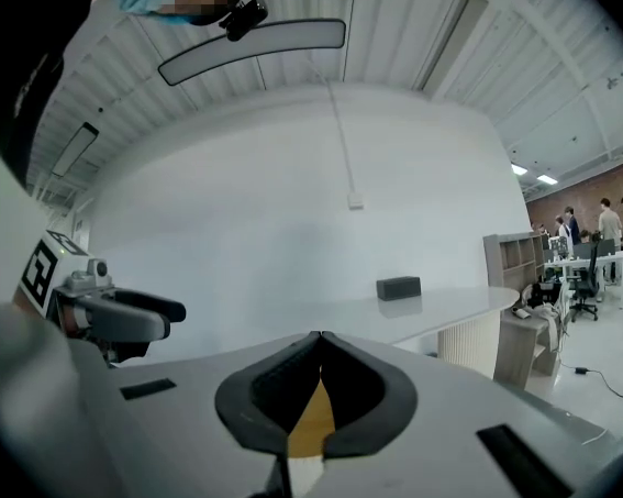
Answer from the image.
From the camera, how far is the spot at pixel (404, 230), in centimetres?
96.2
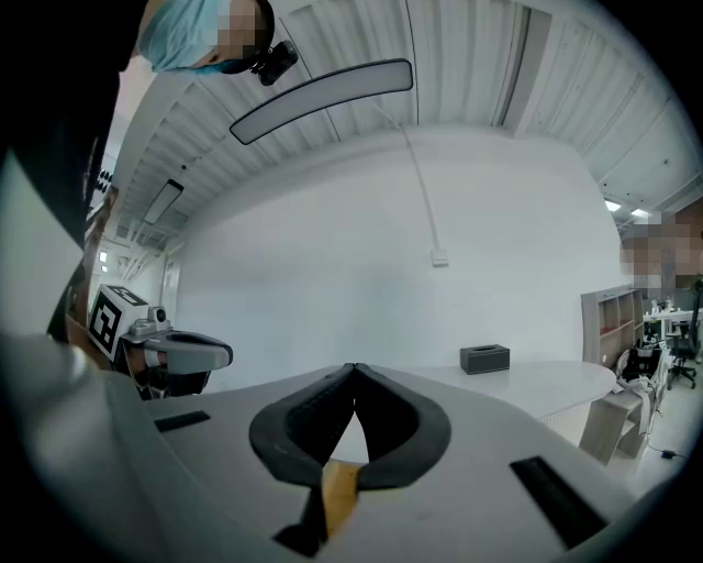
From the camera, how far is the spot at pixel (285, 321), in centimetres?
106.4
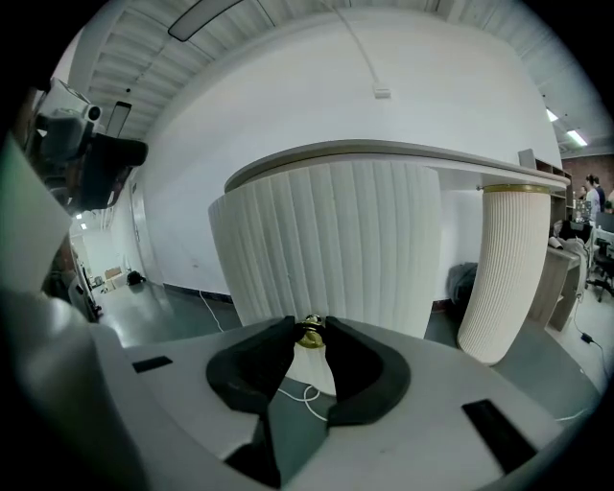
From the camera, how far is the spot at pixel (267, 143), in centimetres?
78.9
